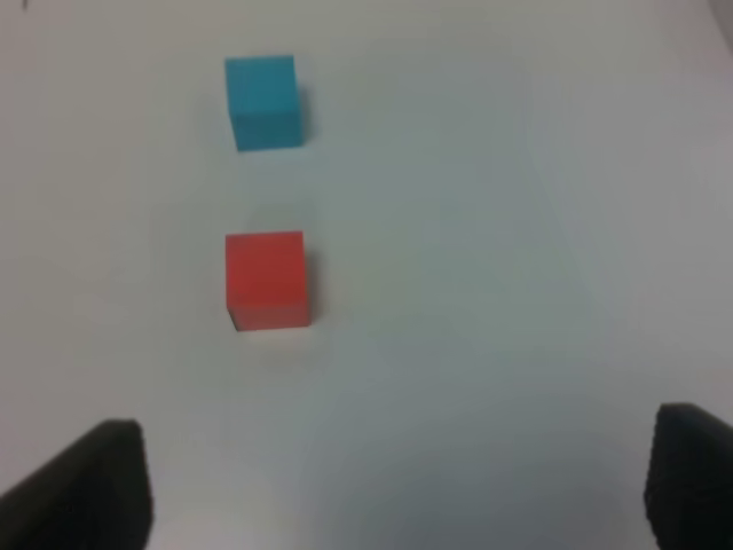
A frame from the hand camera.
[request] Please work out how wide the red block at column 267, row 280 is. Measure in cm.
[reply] Around 3.9 cm across.
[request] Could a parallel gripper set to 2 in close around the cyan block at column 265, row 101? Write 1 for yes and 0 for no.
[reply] 1
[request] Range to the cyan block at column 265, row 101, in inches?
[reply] It's 15.1 in away.
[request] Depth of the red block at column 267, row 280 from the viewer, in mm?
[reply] I'd say 334 mm.
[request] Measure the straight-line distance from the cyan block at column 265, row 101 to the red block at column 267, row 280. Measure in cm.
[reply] Approximately 11.0 cm.
